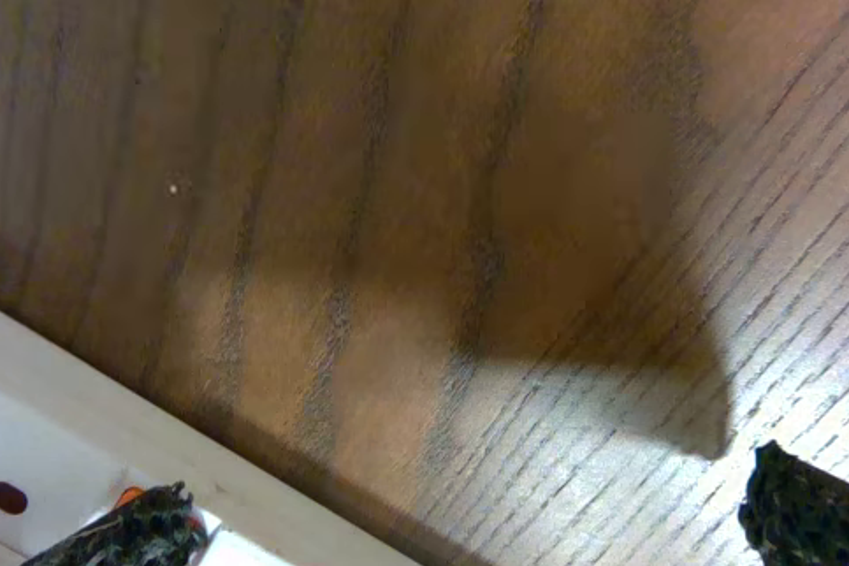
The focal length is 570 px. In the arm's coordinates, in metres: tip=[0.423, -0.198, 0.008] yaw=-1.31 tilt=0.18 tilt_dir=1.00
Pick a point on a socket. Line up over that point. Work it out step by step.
Socket: at (41, 466)
Where the gripper would land: (449, 468)
Offset right in the image ≈ -0.068 m
Offset up in the image ≈ 0.008 m
Image right, in the arm's axes = (cos(yaw), sin(yaw)) = (cos(-1.31), sin(-1.31)) = (0.258, -0.966)
Image up, in the arm's axes = (-sin(yaw), cos(yaw)) = (0.966, 0.258)
Move = offset right × image right + offset up × image up = -0.068 × (0.258, -0.966) + 0.008 × (0.966, 0.258) = (-0.010, 0.068) m
Goal = tip + move = (0.423, -0.198) + (-0.010, 0.068) = (0.413, -0.130) m
Distance to move = √((-0.010)² + 0.068²) = 0.069 m
Lined up already (within 0.02 m)? 0.069 ≥ 0.02, so no
